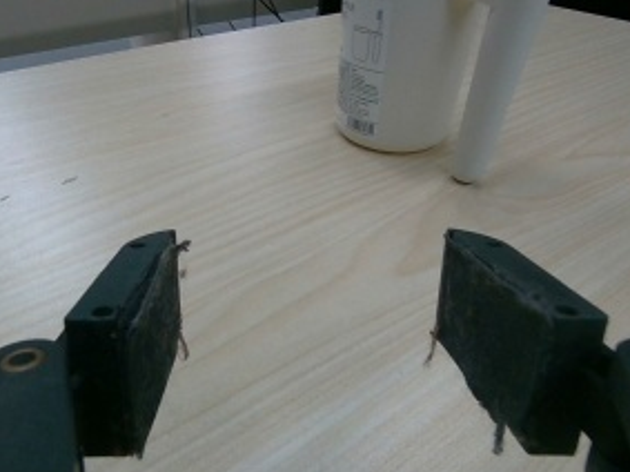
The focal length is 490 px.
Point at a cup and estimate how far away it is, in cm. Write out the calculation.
Position in the image: (415, 10)
Edge pixels: (343, 23), (515, 86)
Size in pixels = √((515 − 343)² + (86 − 23)²) = 183 px
Real size ≈ 9.5 cm
Distance = focal length × real size ÷ size in pixels = 490 × 9.5 ÷ 183 = 25.4 cm
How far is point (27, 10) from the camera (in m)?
1.364
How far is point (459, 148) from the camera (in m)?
0.255
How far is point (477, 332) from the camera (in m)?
0.086
